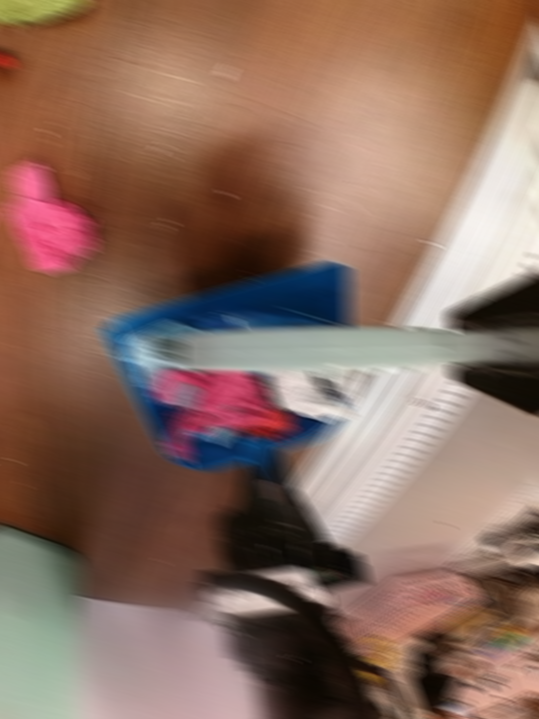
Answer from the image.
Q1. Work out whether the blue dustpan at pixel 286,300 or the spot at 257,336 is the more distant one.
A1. blue dustpan at pixel 286,300

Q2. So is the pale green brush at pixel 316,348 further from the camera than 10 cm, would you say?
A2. no

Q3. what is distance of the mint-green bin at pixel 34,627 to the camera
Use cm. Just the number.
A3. 28.9

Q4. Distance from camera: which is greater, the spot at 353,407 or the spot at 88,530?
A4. spot at 88,530

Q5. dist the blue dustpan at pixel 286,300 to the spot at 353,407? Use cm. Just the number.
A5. 17.0

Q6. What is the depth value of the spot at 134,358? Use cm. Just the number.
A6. 18.4

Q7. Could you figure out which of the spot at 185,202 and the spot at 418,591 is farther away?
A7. spot at 418,591

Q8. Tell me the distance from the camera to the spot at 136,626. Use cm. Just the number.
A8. 53.0

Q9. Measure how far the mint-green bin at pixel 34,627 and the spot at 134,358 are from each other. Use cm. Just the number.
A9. 37.0

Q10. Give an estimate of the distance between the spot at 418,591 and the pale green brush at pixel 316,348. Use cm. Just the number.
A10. 74.8

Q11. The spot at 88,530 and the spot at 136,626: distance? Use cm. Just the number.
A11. 30.4

